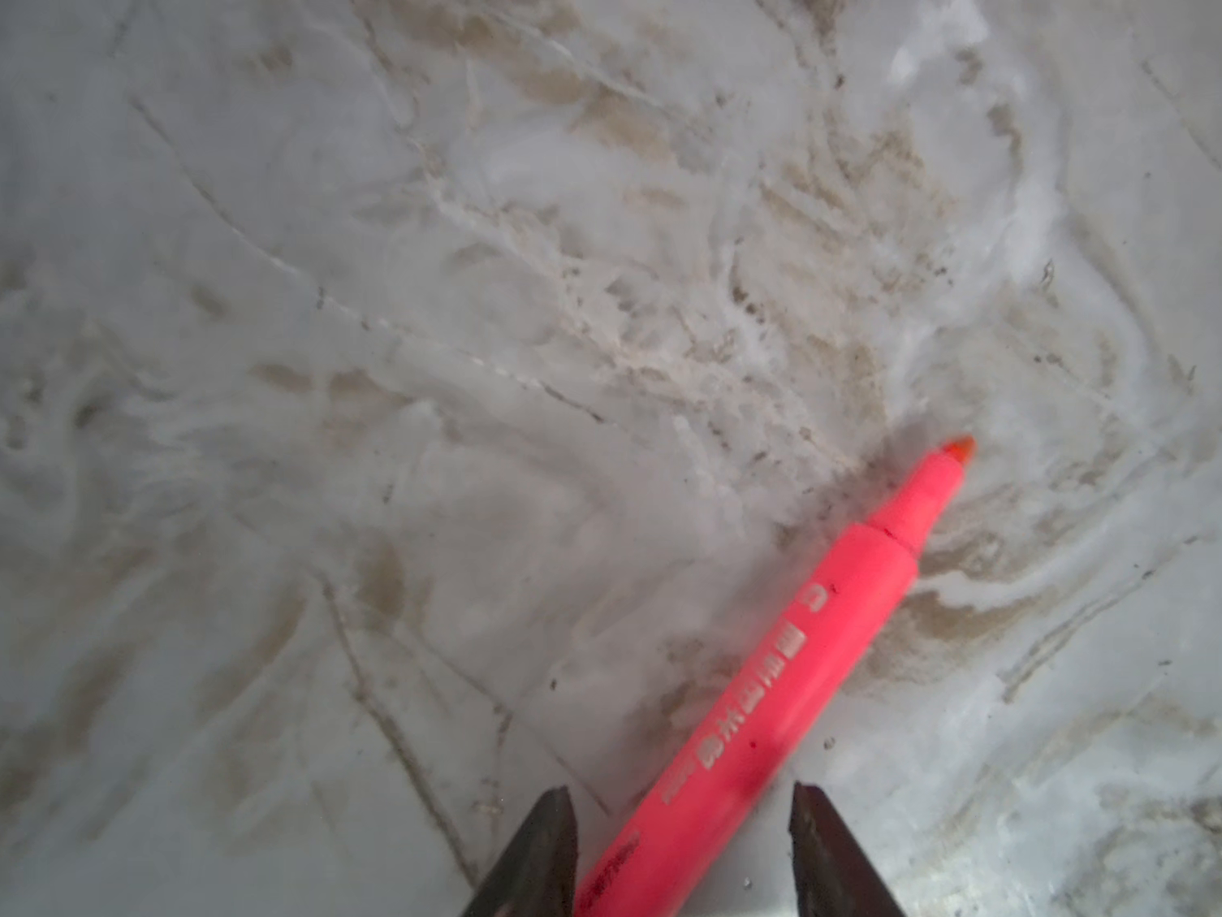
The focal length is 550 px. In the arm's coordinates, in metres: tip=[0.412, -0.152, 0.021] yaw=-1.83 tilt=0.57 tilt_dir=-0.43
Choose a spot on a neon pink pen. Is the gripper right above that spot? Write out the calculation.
Neon pink pen: pixel (805, 668)
Going straight down, the gripper lands at: (691, 816)
Gap right in the picture ~ 0.018 m
Gap up in the picture ~ 0.025 m
Picture right, in the arm's axes = (cos(yaw), sin(yaw)) = (cos(-1.83), sin(-1.83)) = (-0.256, -0.967)
Picture up, in the arm's axes = (-sin(yaw), cos(yaw)) = (0.967, -0.256)
Move = gap right * picture right + gap up * picture up = 0.018 * (-0.256, -0.967) + 0.025 * (0.967, -0.256) = (0.020, -0.024) m
Goal = tip + move = (0.412, -0.152) + (0.020, -0.024) = (0.432, -0.176) m
Length of the move = sqrt(0.020**2 + (-0.024)**2) = 0.031 m
Lined up (within 0.02 m)? 0.031 >= 0.02, so no
